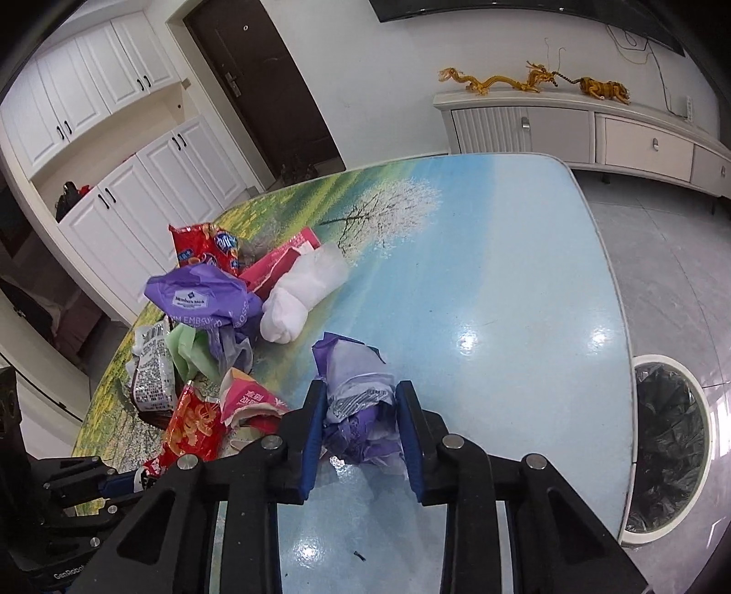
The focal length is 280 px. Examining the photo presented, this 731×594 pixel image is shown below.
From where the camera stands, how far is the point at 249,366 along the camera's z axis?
6.81 inches

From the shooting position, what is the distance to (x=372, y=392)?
0.105 meters

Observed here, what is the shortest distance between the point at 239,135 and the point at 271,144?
30.2 centimetres

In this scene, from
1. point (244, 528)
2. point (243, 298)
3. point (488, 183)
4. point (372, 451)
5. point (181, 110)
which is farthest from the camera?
point (181, 110)

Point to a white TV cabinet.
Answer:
(594, 128)

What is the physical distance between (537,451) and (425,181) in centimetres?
25.7

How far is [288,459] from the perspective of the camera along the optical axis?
7.3 cm

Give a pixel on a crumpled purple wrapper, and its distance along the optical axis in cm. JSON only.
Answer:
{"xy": [357, 366], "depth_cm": 12.2}

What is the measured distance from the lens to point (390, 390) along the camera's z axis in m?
0.111

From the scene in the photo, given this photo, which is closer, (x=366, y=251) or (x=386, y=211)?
(x=366, y=251)

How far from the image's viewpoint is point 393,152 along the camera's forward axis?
1258 mm

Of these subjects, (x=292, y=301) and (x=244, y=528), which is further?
(x=292, y=301)

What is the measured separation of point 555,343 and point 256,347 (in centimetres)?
19.1

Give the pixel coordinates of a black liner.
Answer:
[667, 439]

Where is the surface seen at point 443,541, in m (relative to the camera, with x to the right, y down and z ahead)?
(0.034, 0.090, 0.084)

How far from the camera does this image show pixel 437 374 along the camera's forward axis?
13.4cm

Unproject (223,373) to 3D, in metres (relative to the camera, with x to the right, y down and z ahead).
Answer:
(-0.091, 0.036, 0.168)

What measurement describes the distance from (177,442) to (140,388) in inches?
2.46

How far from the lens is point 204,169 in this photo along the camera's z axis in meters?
1.699

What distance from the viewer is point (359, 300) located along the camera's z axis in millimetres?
187
